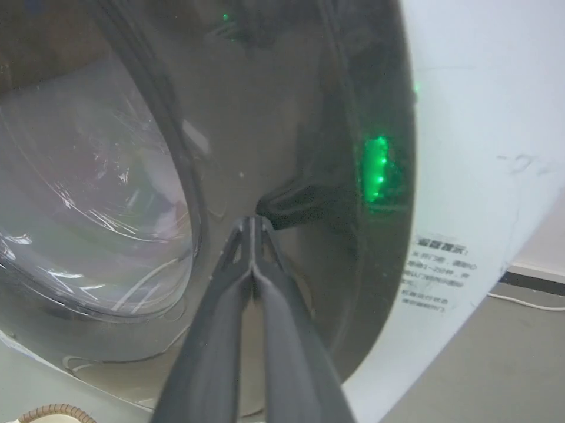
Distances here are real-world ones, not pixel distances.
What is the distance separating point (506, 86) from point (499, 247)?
7.0cm

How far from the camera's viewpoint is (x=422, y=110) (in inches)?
4.37

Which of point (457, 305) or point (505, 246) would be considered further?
point (457, 305)

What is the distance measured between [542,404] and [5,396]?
3.300ft

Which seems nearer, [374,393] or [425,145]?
[425,145]

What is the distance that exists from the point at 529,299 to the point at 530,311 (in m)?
0.036

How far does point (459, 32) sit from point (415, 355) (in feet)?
0.578

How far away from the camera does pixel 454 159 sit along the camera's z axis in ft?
0.390

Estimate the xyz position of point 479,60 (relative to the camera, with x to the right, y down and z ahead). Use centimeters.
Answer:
(6.5, -5.0, 10.0)

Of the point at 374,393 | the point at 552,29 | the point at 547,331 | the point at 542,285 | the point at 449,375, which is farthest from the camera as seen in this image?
the point at 542,285

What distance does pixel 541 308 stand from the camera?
2.596 ft

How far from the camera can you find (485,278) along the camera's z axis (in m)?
0.147

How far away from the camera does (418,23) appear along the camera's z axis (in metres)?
0.097

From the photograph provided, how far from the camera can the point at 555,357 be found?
2.226 ft

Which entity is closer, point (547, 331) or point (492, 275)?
point (492, 275)

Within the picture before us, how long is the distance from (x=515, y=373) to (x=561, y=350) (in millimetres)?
160

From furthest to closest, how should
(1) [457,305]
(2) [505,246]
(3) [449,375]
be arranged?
(3) [449,375] → (1) [457,305] → (2) [505,246]

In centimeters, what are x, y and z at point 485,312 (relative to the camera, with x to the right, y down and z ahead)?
(49.6, 25.0, 75.9)

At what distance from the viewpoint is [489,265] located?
142mm

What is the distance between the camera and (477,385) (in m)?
0.607

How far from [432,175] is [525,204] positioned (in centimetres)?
3.8

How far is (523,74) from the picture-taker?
10.1cm

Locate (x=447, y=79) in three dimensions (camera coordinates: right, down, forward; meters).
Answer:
(0.056, -0.046, 0.105)
